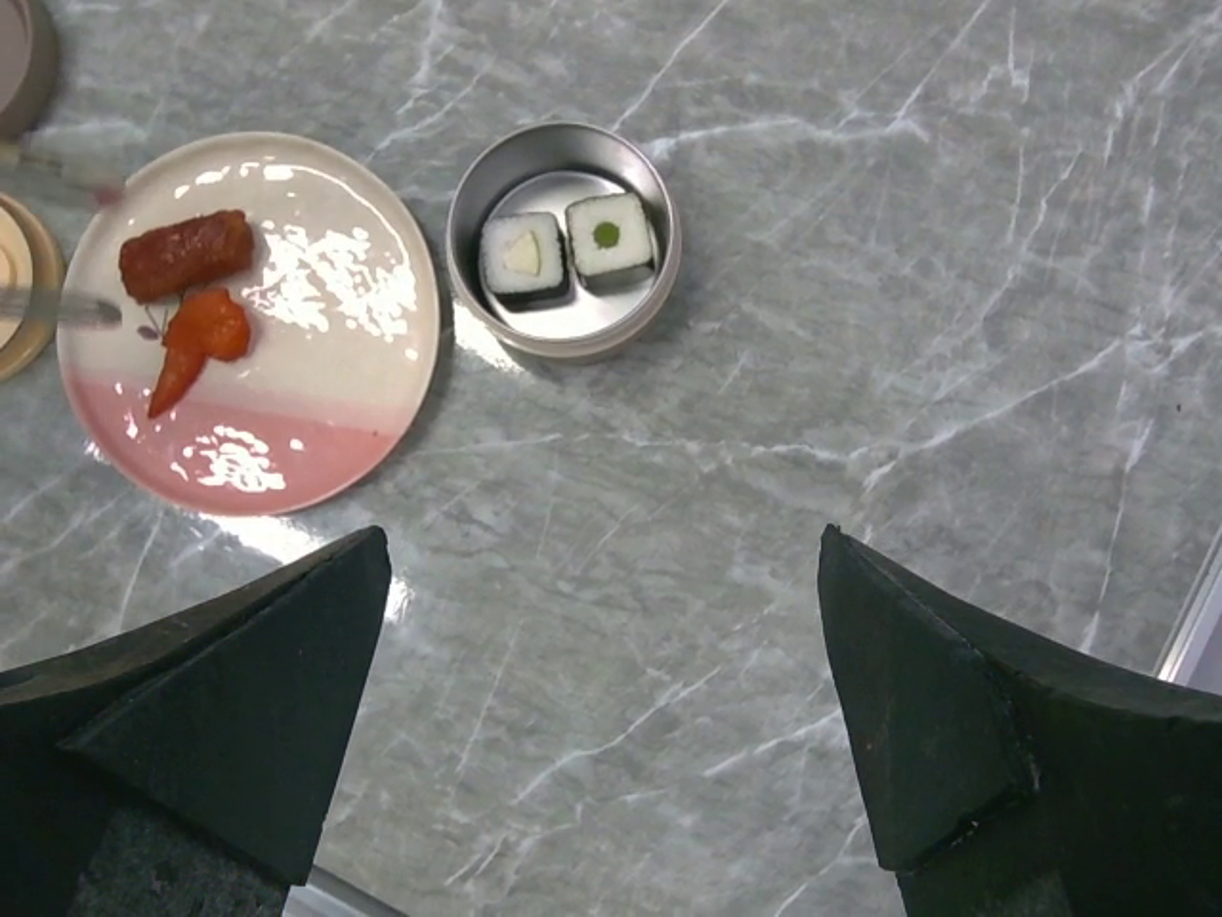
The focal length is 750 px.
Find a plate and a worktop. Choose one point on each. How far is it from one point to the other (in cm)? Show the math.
Plate: pixel (327, 402), depth ≈ 40.3 cm
Worktop: pixel (860, 344), depth ≈ 41.1 cm
Difference in the image plane ≈ 29.1 cm
Depth difference = 41.1 - 40.3 = 0.8 cm
Straight-line distance = √(difference in the image plane² + depth difference²) = √(29.1² + 0.8²) = 29.1 cm
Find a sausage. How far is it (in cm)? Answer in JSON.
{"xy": [186, 253], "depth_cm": 39.1}
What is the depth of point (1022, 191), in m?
0.415
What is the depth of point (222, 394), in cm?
40.5
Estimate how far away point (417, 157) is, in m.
0.420
